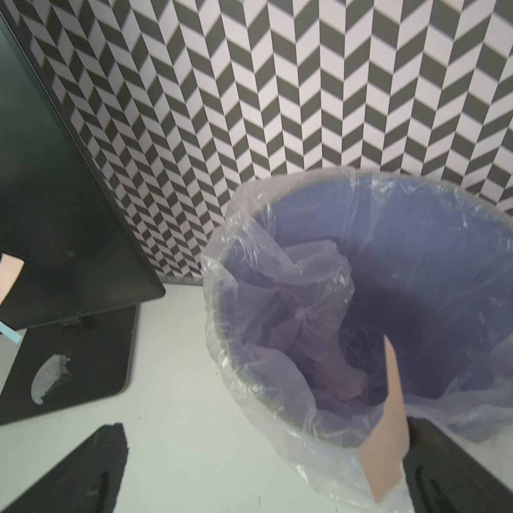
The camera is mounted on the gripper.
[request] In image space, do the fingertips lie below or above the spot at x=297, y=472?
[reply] Above.
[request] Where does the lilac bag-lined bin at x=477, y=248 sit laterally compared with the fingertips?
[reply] 20.3 centimeters to the right.
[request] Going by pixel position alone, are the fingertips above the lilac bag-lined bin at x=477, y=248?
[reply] No.
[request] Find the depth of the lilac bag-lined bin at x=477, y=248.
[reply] 24.9 centimeters.
